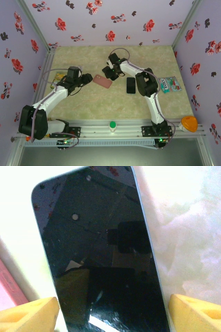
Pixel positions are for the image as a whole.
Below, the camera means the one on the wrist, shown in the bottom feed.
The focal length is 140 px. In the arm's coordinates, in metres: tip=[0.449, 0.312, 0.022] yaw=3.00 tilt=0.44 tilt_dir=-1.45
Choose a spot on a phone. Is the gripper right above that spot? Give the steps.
Phone: pixel (100, 256)
Where the gripper would land: (113, 302)
Error right in the picture: about -0.008 m
Error up in the picture: about 0.032 m
Picture right, in the arm's axes = (cos(yaw), sin(yaw)) = (cos(3.00), sin(3.00)) = (-0.990, 0.141)
Picture up, in the arm's axes = (-sin(yaw), cos(yaw)) = (-0.141, -0.990)
Move = error right * picture right + error up * picture up = -0.008 * (-0.990, 0.141) + 0.032 * (-0.141, -0.990) = (0.003, -0.033) m
Goal = tip + move = (0.449, 0.312) + (0.003, -0.033) = (0.452, 0.279) m
Distance to move = sqrt(0.003^2 + (-0.033)^2) = 0.033 m
Lined up (within 0.02 m)? 0.033 >= 0.02, so no
